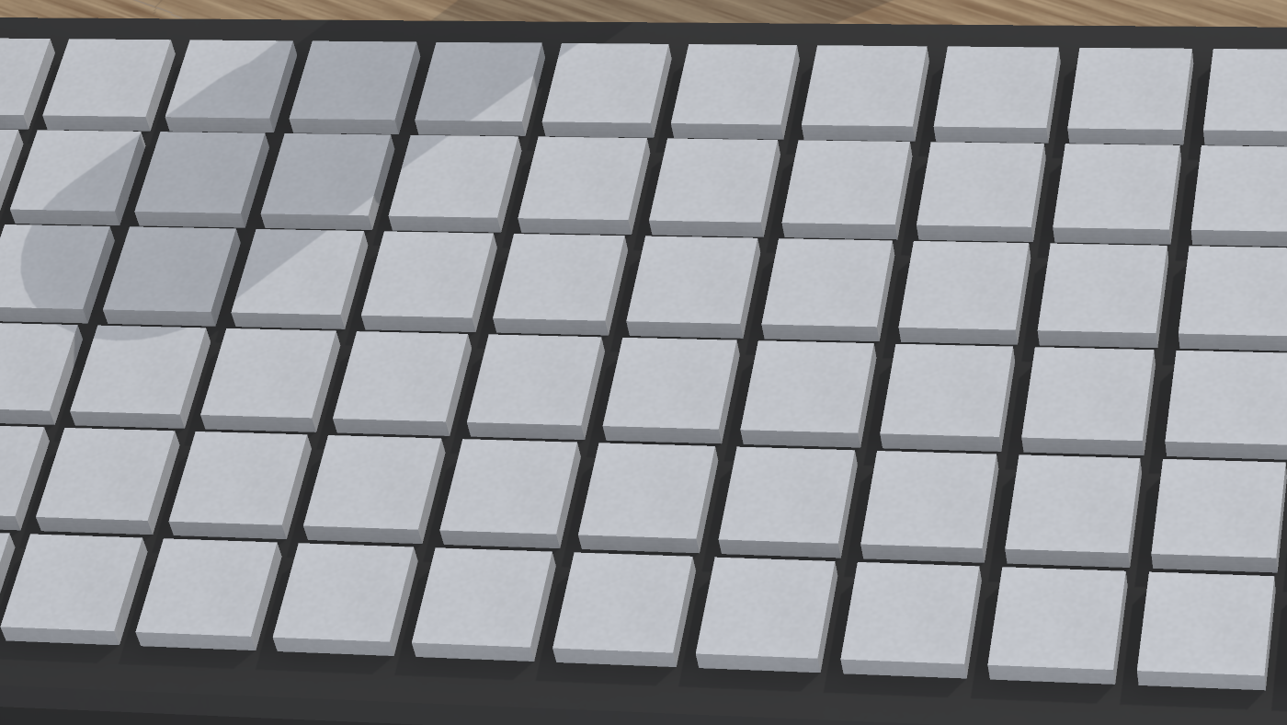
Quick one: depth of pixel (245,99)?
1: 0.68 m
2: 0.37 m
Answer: 1
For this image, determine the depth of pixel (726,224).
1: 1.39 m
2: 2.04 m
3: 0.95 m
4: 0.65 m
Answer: 4
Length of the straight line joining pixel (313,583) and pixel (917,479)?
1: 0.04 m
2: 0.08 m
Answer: 2
